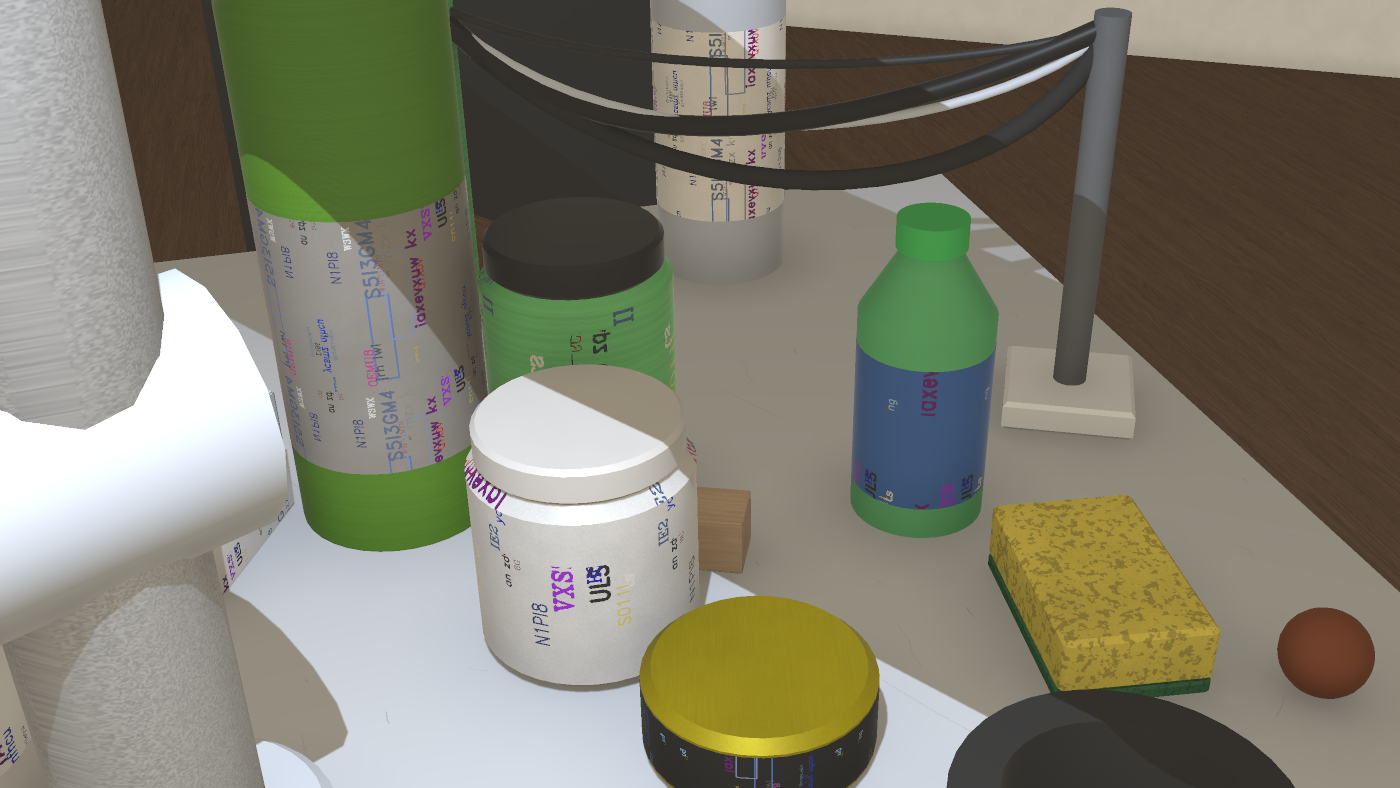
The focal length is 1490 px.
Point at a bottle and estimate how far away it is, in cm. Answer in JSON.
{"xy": [923, 381], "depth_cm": 61.1}
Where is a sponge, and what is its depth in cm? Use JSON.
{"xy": [1101, 598], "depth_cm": 56.1}
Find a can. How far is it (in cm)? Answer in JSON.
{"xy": [759, 697], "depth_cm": 51.0}
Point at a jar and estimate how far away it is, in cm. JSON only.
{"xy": [582, 520], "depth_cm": 52.5}
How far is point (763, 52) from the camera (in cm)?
81.5
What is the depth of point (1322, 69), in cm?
331.9
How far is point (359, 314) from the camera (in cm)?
59.1
